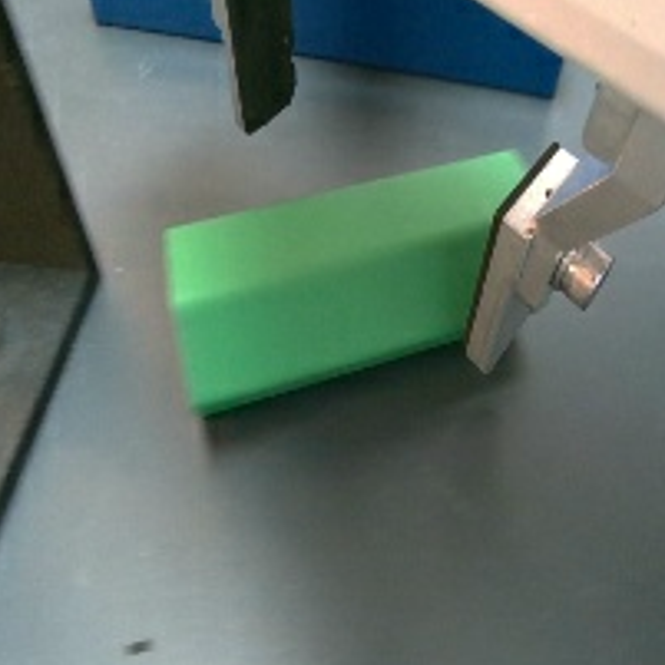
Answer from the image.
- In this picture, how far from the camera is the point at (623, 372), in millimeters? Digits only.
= 156
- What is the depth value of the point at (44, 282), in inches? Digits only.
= 6.5
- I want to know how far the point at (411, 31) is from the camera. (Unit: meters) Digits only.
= 0.225
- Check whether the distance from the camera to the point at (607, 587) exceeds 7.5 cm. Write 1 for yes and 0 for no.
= 1
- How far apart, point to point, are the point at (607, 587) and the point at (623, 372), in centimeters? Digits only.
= 5.3
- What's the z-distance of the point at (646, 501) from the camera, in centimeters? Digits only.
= 13.6
